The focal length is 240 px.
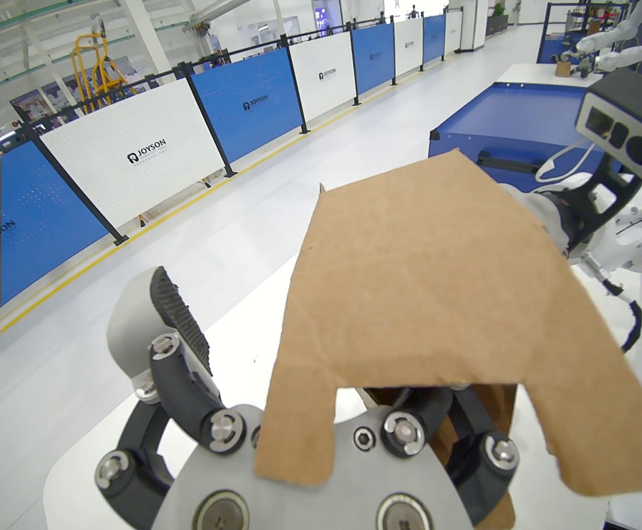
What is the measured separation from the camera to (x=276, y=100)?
302.6cm

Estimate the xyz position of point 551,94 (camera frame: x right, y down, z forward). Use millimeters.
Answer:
(809, -594, 723)

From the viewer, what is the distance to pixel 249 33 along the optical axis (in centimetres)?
486.4

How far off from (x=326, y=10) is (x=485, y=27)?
3.617 metres

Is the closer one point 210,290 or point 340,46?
point 210,290

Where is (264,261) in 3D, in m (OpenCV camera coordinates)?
(-0.326, -0.060, 1.661)

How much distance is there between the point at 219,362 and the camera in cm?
42.5

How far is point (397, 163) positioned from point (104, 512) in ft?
8.569

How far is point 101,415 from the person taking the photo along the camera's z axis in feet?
3.664

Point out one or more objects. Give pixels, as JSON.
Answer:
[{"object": "carton", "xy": [427, 280]}]

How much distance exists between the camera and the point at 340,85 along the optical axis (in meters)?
3.610

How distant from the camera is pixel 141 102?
208.2cm

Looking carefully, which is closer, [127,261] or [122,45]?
[127,261]

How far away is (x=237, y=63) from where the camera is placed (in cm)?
253.7

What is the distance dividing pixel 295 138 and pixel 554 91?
314.6cm

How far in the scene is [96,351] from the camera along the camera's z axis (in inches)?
55.37

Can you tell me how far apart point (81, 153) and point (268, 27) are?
536.7 cm

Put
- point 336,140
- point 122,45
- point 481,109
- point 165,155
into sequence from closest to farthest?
1. point 481,109
2. point 165,155
3. point 336,140
4. point 122,45
